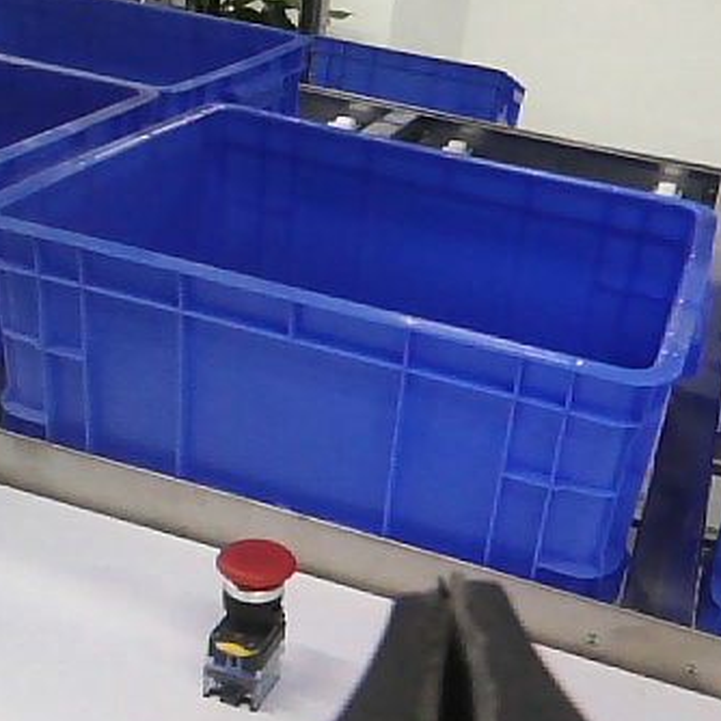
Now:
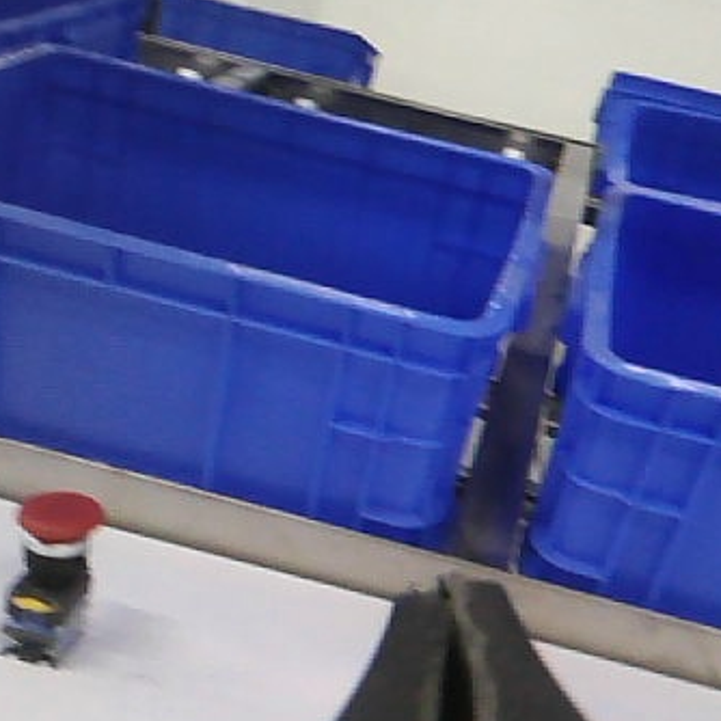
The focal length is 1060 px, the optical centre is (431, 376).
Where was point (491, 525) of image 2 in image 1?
[666, 576]
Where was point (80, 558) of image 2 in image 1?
[275, 604]
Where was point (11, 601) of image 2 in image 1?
[214, 645]
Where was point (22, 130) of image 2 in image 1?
[202, 187]
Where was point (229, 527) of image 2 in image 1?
[405, 573]
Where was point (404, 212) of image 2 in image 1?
[566, 255]
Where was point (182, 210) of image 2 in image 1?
[348, 258]
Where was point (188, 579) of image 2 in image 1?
[368, 624]
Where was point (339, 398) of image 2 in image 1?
[515, 448]
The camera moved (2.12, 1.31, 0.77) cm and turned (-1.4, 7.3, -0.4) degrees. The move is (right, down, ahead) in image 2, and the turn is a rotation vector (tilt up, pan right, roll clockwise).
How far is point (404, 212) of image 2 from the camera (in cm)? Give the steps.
Same point in image 1: (566, 255)
Lens distortion: small
Without the rotation = (566, 255) rotated by (1.4, -7.3, 0.4) degrees = (431, 230)
Parallax in x = 431 − 404 = 27 px
Pixels from centre = 431 − 431 = 0 px
Depth = (focal length × move right − pixels from centre × move ahead) / parallax = (1060 × 2.12 − 0 × 0.77) / 27 = (2247.2 − 0) / 27 = 2247.2 / 27 = 83.2 cm
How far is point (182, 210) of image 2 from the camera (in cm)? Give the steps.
Same point in image 1: (348, 258)
Lens distortion: small
Without the rotation = (348, 258) rotated by (1.4, -7.3, 0.4) degrees = (210, 228)
Parallax in x = 210 − 182 = 28 px
Pixels from centre = 210 − 431 = -221 px
Depth = (focal length × move right − pixels from centre × move ahead) / parallax = (1060 × 2.12 − (-221) × 0.77) / 28 = (2247.2 − (-170.17)) / 28 = 2417.37 / 28 = 86.3 cm
